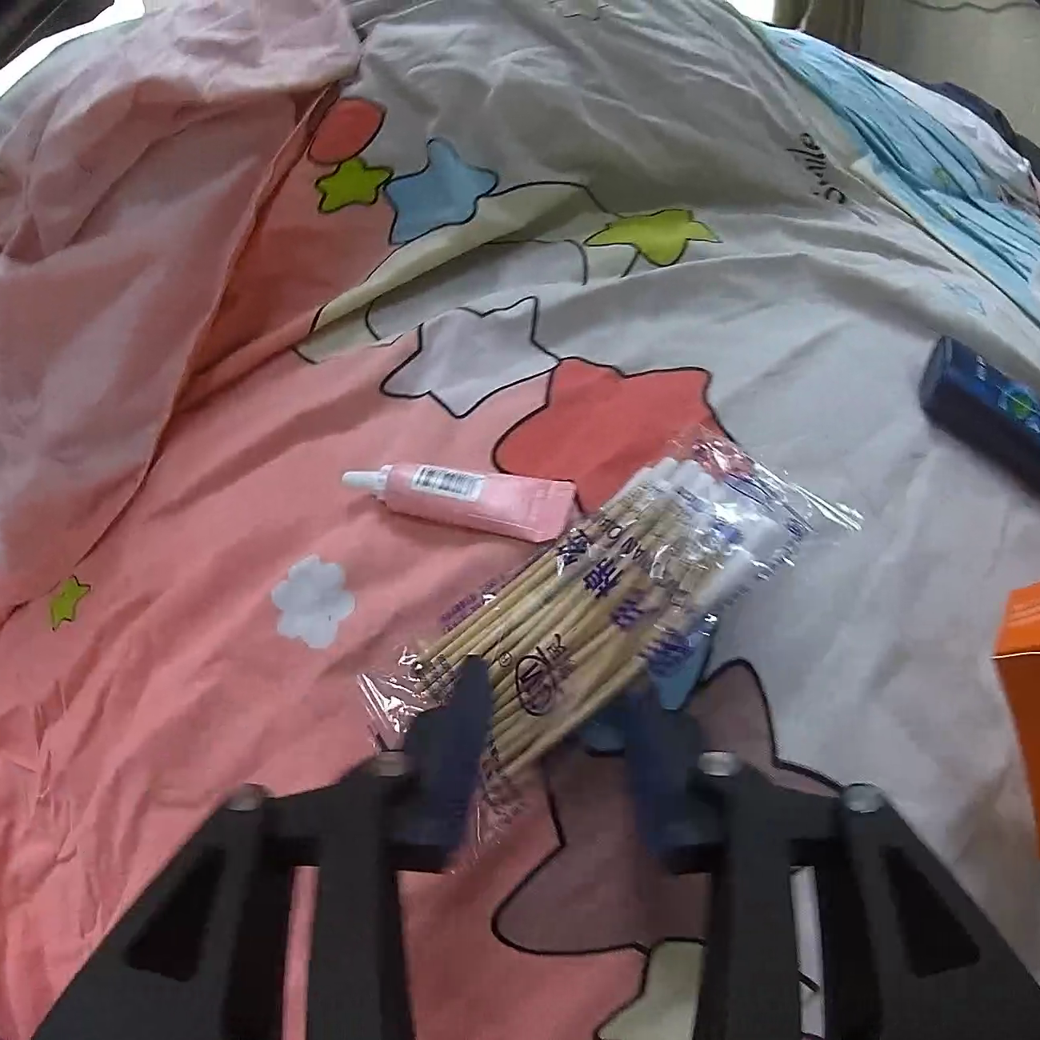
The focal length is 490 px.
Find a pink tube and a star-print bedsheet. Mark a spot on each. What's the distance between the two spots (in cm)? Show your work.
Pink tube: at (475, 497), depth ~ 14.5 cm
Star-print bedsheet: at (171, 681), depth ~ 12.8 cm
Gap across the image ~ 12.5 cm
Depth gap = 14.5 - 12.8 = 1.7 cm
Distance = sqrt(gap across the image**2 + depth gap**2) = sqrt(12.5**2 + 1.7**2) = 12.6 cm
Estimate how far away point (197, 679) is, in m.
0.13
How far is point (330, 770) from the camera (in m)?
0.12
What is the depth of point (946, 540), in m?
0.13
